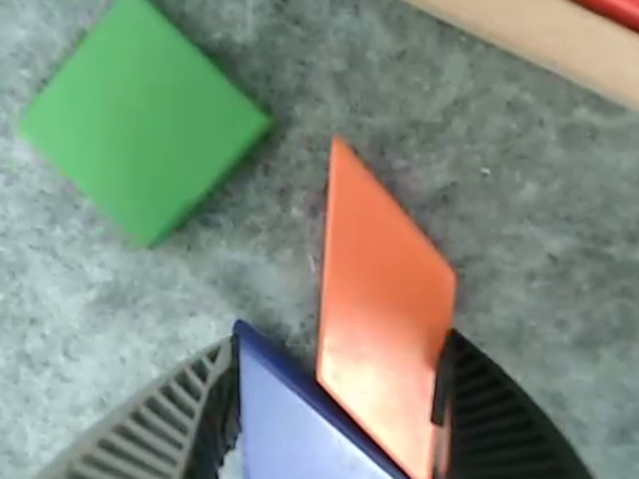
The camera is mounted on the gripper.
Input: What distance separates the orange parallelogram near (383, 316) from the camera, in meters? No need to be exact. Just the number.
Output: 0.12
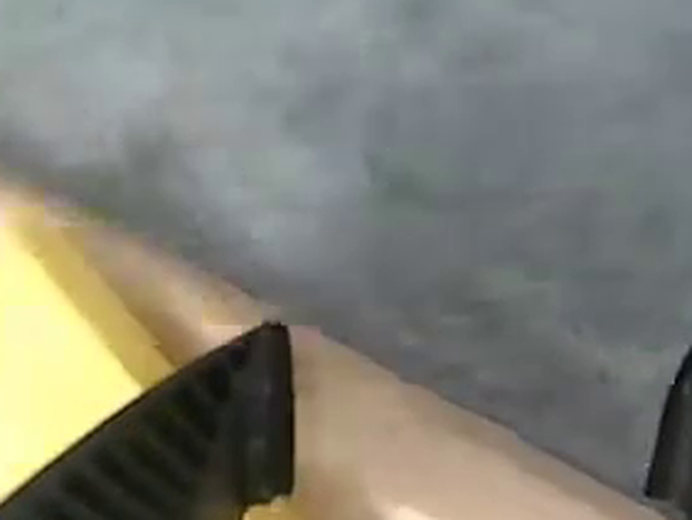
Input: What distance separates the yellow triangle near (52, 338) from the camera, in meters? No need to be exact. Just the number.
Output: 0.12
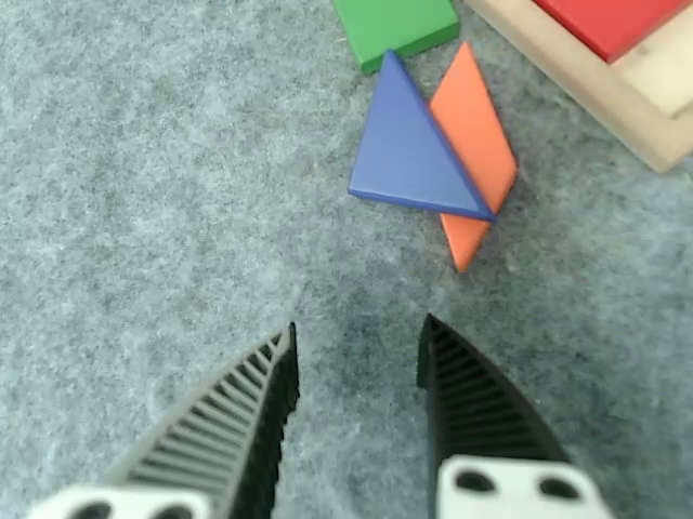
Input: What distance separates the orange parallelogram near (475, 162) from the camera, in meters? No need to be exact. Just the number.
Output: 0.15
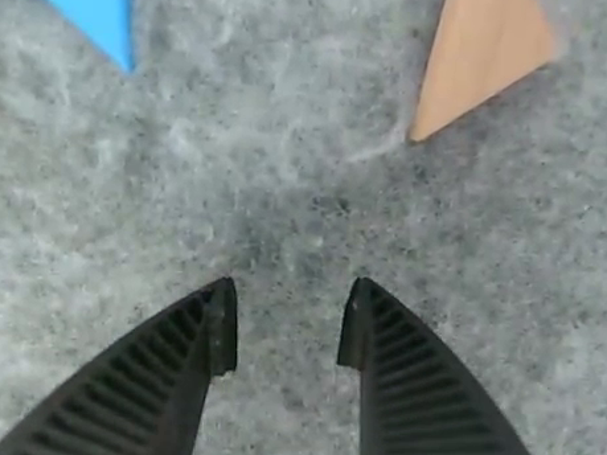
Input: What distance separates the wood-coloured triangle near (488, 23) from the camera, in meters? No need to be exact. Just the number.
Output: 0.12
